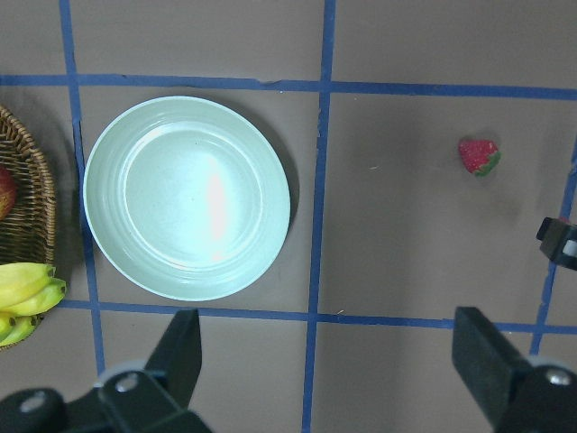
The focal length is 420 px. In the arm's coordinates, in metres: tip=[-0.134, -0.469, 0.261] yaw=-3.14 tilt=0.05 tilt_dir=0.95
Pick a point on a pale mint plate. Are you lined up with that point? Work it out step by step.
Pale mint plate: pixel (187, 203)
Going straight down, the gripper lands at: (322, 188)
Offset right in the picture ~ -0.132 m
Offset up in the picture ~ -0.012 m
Picture right, in the arm's axes = (cos(yaw), sin(yaw)) = (cos(-3.14), sin(-3.14)) = (-1.000, -0.002)
Picture up, in the arm's axes = (-sin(yaw), cos(yaw)) = (0.002, -1.000)
Move = offset right * picture right + offset up * picture up = -0.132 * (-1.000, -0.002) + (-0.012) * (0.002, -1.000) = (0.132, 0.012) m
Goal = tip + move = (-0.134, -0.469) + (0.132, 0.012) = (-0.002, -0.457) m
Distance to move = sqrt(0.132**2 + 0.012**2) = 0.133 m
Lined up (within 0.02 m)? 0.133 >= 0.02, so no
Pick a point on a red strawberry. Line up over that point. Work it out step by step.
Red strawberry: pixel (480, 153)
Going straight down, the gripper lands at: (322, 188)
Offset right in the picture ~ 0.138 m
Offset up in the picture ~ 0.035 m
Picture right, in the arm's axes = (cos(yaw), sin(yaw)) = (cos(-3.14), sin(-3.14)) = (-1.000, -0.002)
Picture up, in the arm's axes = (-sin(yaw), cos(yaw)) = (0.002, -1.000)
Move = offset right * picture right + offset up * picture up = 0.138 * (-1.000, -0.002) + 0.035 * (0.002, -1.000) = (-0.138, -0.035) m
Goal = tip + move = (-0.134, -0.469) + (-0.138, -0.035) = (-0.272, -0.504) m
Distance to move = sqrt((-0.138)**2 + (-0.035)**2) = 0.142 m
Lined up before moving (within 0.02 m)? 0.142 >= 0.02, so no
